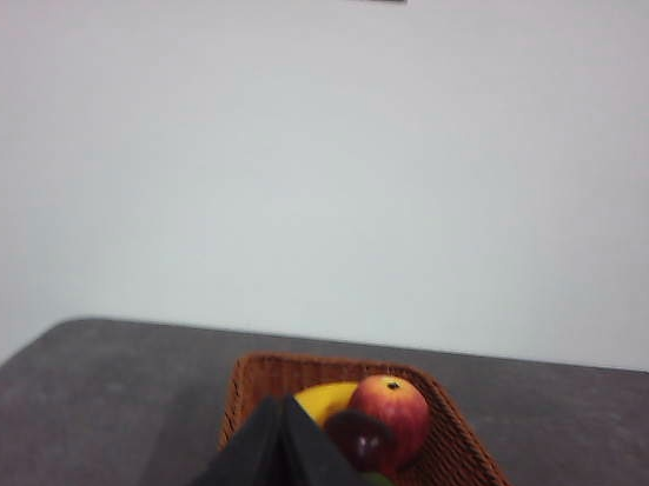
is the yellow fruit at (325, 401) on the gripper's right side
(Y/N) Answer: Y.
Please estimate how far the yellow fruit at (325, 401) lies ahead of the gripper tips along its pointing axis. Answer: 30.8 cm.
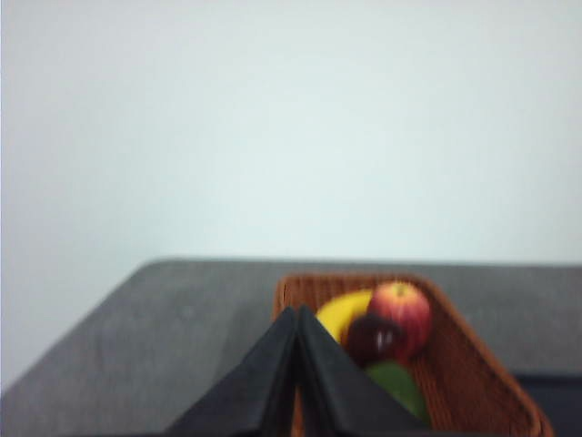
is the banana at (343, 313) on the gripper's right side
(Y/N) Answer: Y.
Please estimate how far the banana at (343, 313) lies ahead of the gripper tips along its pointing axis. Answer: 25.6 cm.
